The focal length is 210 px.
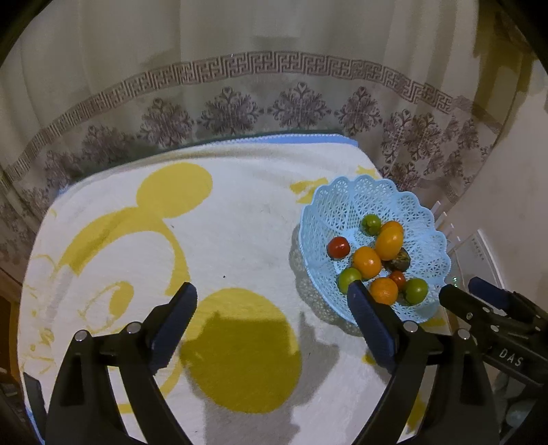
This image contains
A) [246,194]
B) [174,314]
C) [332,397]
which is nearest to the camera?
[174,314]

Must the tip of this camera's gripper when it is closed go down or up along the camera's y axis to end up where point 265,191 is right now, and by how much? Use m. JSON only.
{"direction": "up", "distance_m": 0.088}

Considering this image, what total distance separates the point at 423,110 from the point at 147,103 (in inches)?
24.84

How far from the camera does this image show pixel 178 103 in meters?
0.36

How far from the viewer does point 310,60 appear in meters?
0.32

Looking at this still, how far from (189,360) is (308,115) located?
0.51 meters

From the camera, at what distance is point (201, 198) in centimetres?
32.8

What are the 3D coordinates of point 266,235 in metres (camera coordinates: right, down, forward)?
(-0.007, 0.013, 0.287)

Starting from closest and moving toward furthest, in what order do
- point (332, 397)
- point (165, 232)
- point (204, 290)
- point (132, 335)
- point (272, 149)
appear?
point (132, 335)
point (332, 397)
point (204, 290)
point (165, 232)
point (272, 149)

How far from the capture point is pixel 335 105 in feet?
1.36

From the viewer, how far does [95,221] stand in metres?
0.29

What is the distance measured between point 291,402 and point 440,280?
0.23m

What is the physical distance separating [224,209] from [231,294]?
0.13 m

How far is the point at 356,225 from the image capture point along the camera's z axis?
0.962 feet

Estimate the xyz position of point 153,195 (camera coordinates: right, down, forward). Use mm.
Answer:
(-210, -53, 329)

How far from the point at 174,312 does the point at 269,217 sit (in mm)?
227

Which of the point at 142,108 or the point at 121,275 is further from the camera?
the point at 142,108

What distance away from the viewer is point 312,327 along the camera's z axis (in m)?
0.22

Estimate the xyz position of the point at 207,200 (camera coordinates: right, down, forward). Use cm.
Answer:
(-10.3, -4.1, 32.5)

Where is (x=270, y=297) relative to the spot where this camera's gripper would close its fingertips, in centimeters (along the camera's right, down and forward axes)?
(-0.1, 5.0, 11.1)

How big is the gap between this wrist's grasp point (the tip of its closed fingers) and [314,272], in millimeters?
93

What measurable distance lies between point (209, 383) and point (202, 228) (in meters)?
0.21

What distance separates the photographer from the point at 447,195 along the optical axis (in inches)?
27.49

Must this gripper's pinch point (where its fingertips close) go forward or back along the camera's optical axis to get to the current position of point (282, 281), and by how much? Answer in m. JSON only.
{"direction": "forward", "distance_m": 0.122}

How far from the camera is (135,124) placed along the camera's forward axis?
35.5 centimetres

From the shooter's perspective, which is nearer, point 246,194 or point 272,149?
point 246,194
